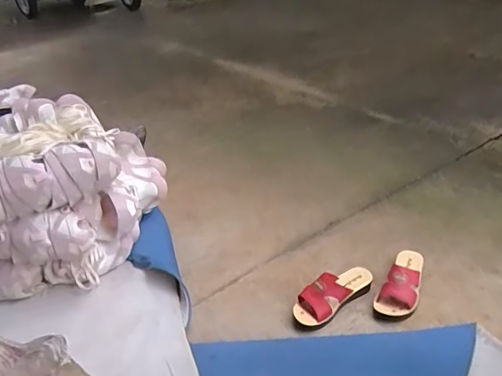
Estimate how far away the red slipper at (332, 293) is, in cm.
101.9
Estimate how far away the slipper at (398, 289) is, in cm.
104.4
